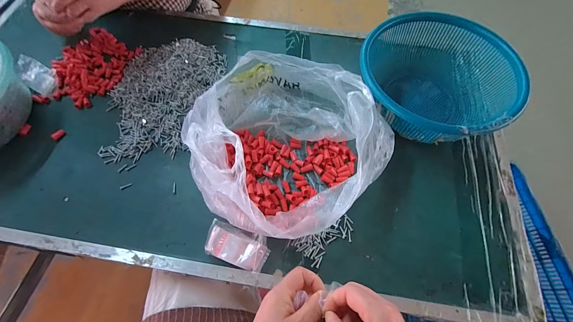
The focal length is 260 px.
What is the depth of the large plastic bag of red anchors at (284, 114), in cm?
46.7
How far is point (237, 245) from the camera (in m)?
0.415
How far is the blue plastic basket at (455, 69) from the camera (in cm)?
52.1
